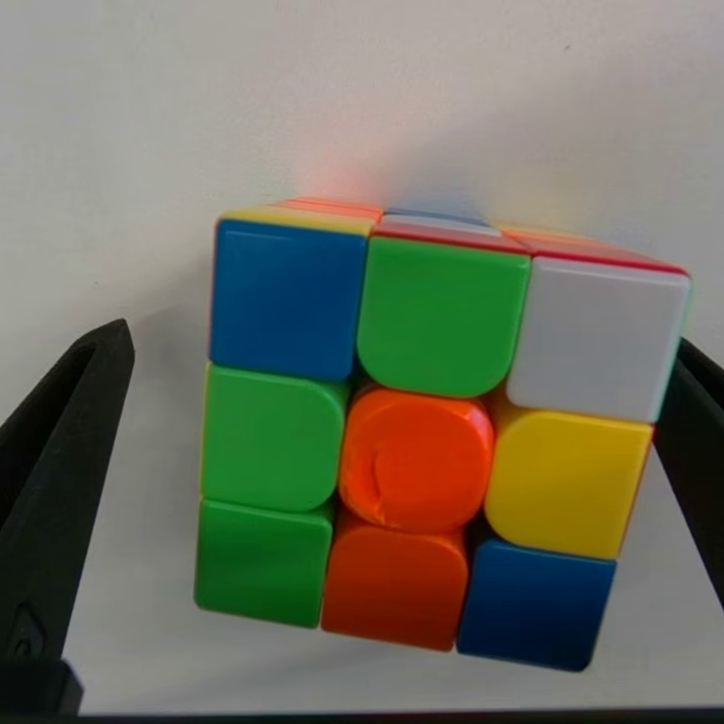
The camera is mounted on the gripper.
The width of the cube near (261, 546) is 1.8 cm.
